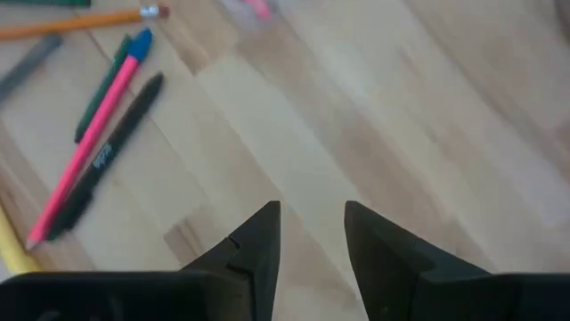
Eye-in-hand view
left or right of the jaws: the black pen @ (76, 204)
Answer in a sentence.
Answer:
From the hand's current position, the black pen @ (76, 204) is to the left.
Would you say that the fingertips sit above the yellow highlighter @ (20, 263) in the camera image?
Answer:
Yes.
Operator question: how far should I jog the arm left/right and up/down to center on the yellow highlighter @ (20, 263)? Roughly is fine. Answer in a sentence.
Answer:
For the TCP to aim directly at the yellow highlighter @ (20, 263), the required in-plane correction is 20cm left and 8cm down.
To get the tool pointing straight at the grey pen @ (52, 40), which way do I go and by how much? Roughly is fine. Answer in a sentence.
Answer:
In the plane normal to the approach direction, the tool must move to align with the grey pen @ (52, 40) by 19cm left and 7cm up.
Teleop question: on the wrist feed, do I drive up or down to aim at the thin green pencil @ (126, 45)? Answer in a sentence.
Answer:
Pointing the TCP at the thin green pencil @ (126, 45) means moving it in the image up.
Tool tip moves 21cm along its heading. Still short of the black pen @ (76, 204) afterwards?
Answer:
No.
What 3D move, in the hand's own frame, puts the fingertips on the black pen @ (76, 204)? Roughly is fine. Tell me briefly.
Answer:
It's 16cm left, 5cm down and 9cm forward.
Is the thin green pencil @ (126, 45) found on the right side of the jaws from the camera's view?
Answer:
No.
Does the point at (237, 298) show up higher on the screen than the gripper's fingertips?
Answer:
No.
